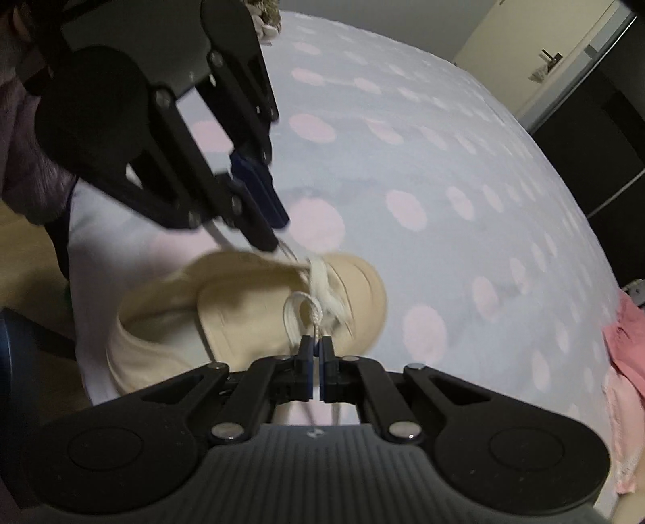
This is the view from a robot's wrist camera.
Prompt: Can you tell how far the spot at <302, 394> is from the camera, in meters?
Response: 0.099 meters

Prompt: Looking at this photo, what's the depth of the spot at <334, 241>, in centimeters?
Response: 34.7 centimeters

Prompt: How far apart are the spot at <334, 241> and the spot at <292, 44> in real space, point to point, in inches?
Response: 22.6 inches

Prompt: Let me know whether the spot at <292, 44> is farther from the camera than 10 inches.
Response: yes

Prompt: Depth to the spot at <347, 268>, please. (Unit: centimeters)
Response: 26.9 centimeters

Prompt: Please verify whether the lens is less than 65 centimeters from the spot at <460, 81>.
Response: no

